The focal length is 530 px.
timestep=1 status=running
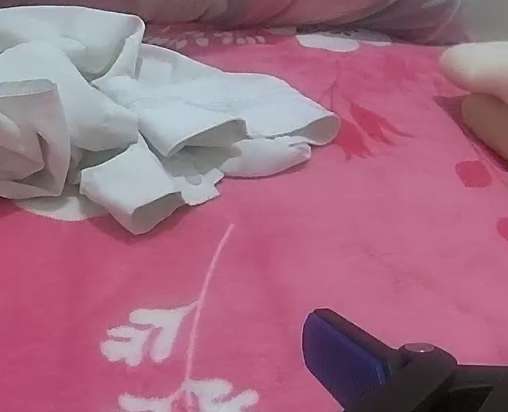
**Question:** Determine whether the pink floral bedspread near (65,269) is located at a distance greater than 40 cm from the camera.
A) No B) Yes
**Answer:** A)

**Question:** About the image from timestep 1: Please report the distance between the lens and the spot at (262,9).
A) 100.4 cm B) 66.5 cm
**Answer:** B)

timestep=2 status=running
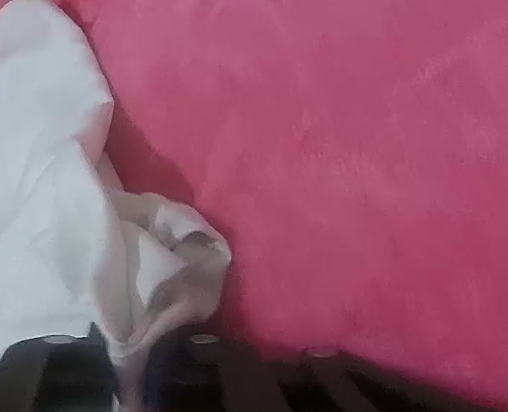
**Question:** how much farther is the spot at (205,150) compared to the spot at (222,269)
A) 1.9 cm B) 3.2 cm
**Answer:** B)

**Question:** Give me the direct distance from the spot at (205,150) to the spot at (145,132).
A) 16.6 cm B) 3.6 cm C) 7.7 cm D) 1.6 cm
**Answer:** B)

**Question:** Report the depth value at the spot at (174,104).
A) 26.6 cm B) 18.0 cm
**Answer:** B)

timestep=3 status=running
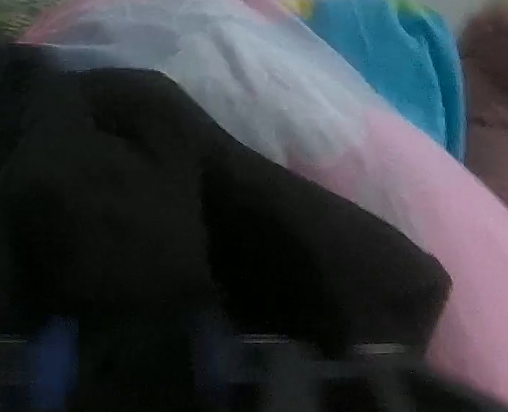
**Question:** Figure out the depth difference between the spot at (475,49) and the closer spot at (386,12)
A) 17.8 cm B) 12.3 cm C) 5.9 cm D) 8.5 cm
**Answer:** A)

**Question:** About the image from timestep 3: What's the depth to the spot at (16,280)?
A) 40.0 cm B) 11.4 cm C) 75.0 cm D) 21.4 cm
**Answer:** B)

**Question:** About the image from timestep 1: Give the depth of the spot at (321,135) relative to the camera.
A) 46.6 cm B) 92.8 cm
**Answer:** A)

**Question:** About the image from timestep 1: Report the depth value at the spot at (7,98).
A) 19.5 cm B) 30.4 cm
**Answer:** B)

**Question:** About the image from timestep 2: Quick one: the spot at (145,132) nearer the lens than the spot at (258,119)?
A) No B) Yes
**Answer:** A)

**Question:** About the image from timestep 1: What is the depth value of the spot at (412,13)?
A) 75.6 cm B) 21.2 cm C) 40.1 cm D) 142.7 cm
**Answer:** A)

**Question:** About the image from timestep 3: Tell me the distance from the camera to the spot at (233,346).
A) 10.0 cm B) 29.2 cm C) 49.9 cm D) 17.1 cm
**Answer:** A)

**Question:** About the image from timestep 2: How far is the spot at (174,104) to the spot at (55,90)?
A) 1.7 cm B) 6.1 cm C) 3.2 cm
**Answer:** B)

